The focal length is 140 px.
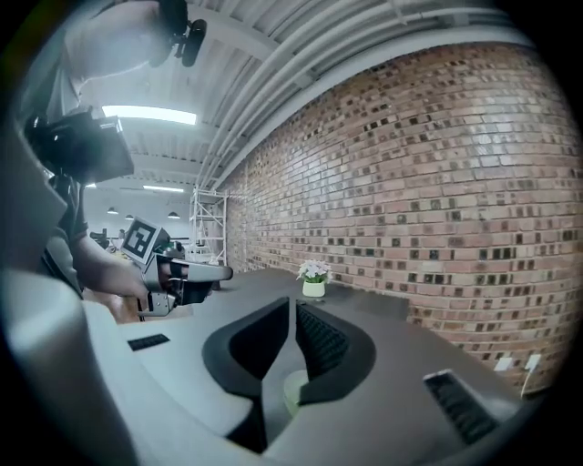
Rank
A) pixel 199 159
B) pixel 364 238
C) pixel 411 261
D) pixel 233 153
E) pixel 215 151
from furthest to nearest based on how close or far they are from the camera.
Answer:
pixel 199 159
pixel 233 153
pixel 215 151
pixel 364 238
pixel 411 261

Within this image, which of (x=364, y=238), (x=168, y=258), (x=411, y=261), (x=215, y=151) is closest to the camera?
(x=168, y=258)

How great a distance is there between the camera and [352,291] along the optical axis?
745 millimetres

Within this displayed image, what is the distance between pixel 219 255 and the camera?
2.550 m

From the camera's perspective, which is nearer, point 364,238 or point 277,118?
point 364,238

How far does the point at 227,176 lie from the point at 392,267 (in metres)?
3.204

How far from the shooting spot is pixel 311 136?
41.64 inches

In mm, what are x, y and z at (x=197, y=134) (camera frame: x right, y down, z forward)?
(-1566, -1588, 1755)

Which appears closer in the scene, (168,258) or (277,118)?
(168,258)

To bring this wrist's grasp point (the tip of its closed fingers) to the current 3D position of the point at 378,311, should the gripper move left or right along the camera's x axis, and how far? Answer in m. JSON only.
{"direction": "right", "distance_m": 0.395}

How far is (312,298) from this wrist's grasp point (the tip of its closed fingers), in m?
0.690

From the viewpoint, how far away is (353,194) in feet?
2.632

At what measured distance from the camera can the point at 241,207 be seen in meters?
2.053

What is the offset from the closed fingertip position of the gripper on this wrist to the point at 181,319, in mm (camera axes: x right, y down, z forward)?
(-449, 323, 315)

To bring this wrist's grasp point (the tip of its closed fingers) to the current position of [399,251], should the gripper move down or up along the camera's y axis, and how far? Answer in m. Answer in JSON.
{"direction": "down", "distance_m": 0.065}

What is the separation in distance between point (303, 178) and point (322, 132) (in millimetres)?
420

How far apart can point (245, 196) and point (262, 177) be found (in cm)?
51.0

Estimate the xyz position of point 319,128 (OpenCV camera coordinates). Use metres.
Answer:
(0.237, -0.843, 0.990)

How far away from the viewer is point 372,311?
504 mm

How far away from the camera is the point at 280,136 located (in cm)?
138.1

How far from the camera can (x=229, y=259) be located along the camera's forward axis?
8.164ft

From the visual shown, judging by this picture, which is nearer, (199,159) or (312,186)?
(312,186)

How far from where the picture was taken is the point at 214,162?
2.450 m

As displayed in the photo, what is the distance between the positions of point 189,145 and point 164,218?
286.8 cm

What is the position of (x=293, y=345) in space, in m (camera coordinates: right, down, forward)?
(0.009, 0.367, 0.357)

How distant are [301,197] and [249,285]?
79.2 cm

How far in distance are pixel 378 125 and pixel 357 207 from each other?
0.559m
